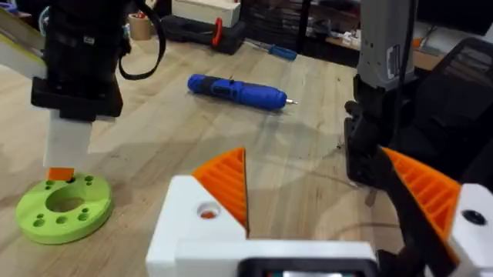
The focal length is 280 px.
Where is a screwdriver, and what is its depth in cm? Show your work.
Location: (239, 91)
Endpoints: (188, 80), (291, 103)
Size in pixels = sqrt((291 - 188)^2 + (103 - 80)^2) = 106 px
Actual size: about 22.9 cm
Distance from the camera = focal length * actual size / size in pixels = 280 * 22.9 / 106 = 60.5 cm
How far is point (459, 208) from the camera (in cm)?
10.7
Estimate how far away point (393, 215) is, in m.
0.387
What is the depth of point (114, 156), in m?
0.394
